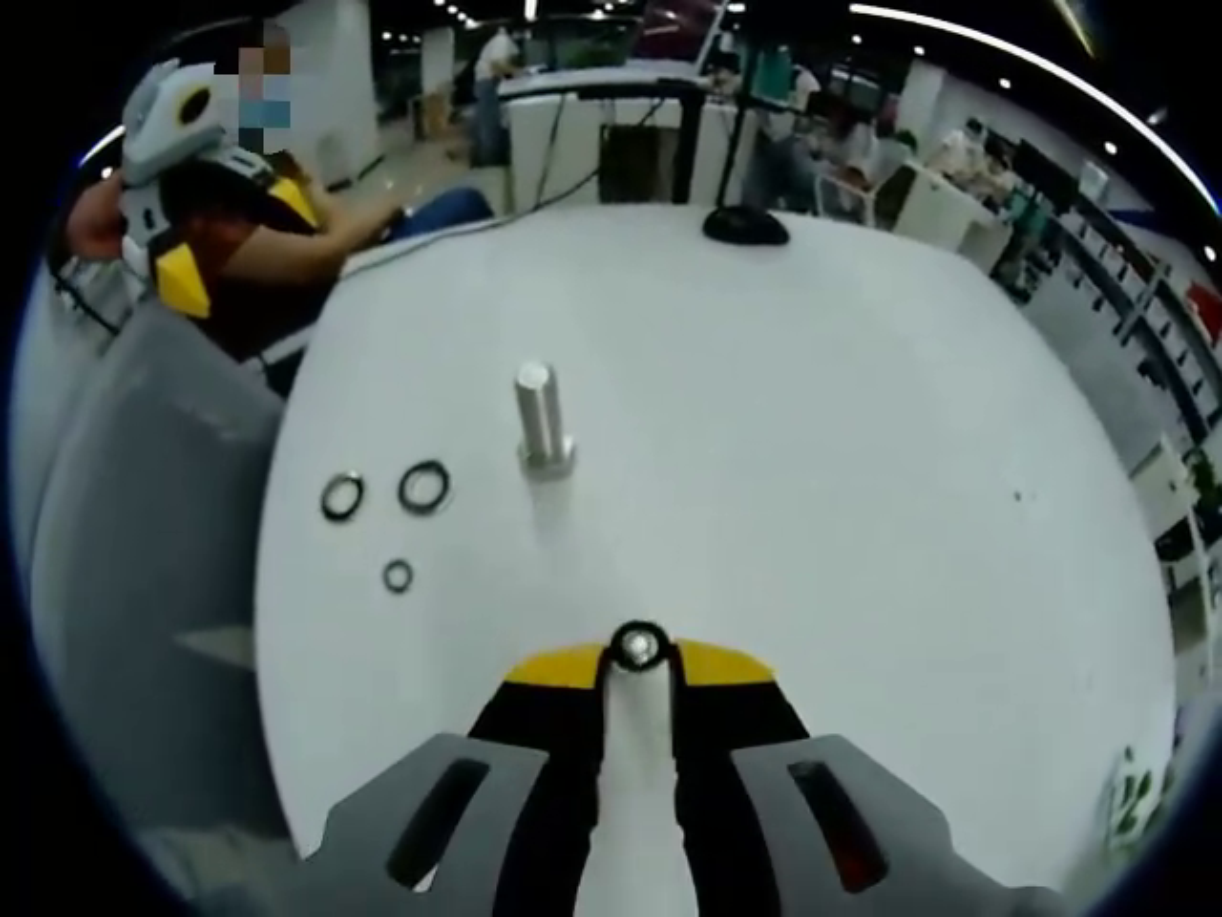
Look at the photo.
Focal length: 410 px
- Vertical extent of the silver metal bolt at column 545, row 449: 6.7 centimetres.
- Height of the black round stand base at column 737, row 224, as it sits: 3.3 centimetres.
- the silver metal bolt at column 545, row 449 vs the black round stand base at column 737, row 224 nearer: The silver metal bolt.
